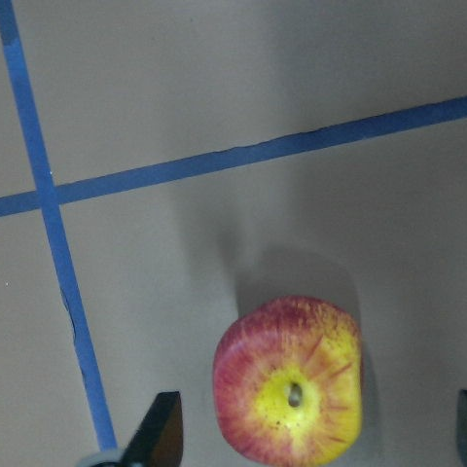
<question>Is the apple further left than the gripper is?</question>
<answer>Yes.</answer>
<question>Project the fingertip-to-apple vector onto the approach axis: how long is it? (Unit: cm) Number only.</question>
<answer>2.5</answer>
